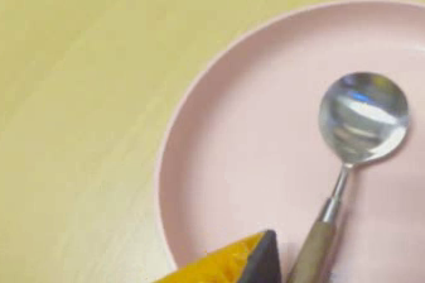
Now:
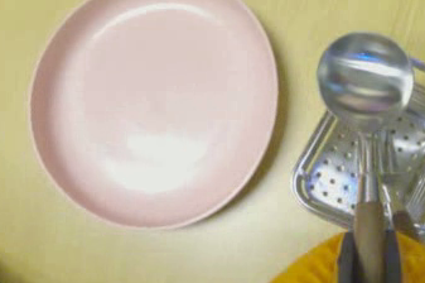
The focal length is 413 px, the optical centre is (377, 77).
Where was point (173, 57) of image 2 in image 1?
[407, 114]
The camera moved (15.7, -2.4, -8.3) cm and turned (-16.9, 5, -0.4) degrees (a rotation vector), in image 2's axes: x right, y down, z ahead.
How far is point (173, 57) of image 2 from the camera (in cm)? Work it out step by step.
Same point in image 1: (407, 114)
Lens distortion: too large to triangulate
Depth by eye ≈ 29.8 cm
